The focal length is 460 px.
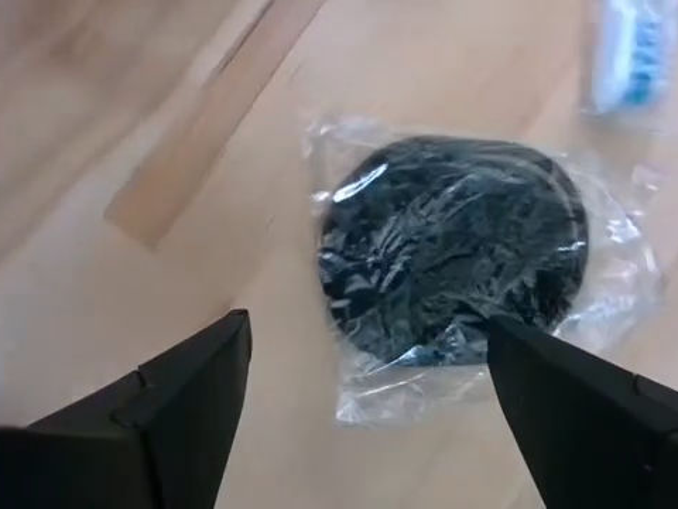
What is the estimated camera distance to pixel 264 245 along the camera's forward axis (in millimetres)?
147

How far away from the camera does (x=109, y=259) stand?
130mm

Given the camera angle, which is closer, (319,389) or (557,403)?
(557,403)

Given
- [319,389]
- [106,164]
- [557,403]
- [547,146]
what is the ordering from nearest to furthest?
[557,403]
[106,164]
[319,389]
[547,146]

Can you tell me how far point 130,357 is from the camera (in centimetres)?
13.7

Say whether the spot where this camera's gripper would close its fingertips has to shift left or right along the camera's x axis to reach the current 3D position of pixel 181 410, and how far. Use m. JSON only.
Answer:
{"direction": "left", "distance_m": 0.030}

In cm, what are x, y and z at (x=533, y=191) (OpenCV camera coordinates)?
(7.4, -2.4, 17.7)

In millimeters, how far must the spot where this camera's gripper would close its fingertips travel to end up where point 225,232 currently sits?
59

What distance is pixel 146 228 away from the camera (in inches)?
5.23

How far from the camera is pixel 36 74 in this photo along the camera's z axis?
4.64 inches

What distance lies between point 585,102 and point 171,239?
0.545 ft

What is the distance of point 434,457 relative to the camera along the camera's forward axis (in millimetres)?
184

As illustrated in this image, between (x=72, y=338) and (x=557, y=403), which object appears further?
(x=72, y=338)

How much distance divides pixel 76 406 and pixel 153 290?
7.7 cm

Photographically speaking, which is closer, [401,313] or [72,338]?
[72,338]

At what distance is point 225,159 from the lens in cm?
13.8

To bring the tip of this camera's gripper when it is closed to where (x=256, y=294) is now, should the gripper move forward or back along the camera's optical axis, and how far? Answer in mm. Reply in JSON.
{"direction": "forward", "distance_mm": 38}

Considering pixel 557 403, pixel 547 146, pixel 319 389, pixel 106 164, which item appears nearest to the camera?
pixel 557 403

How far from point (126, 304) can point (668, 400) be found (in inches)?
5.11

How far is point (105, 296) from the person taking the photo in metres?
0.131

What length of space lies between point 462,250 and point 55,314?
0.440 feet

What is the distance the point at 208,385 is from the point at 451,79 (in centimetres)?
13.4

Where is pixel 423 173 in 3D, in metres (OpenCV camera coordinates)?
(0.029, -0.028, 0.161)

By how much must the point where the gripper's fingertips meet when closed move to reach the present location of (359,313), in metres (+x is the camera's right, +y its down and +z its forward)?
(0.001, 0.000, 0.050)

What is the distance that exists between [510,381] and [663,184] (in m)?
0.171

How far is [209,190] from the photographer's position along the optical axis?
138 mm

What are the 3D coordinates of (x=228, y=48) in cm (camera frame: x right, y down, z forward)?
(-3.3, -6.1, 13.4)
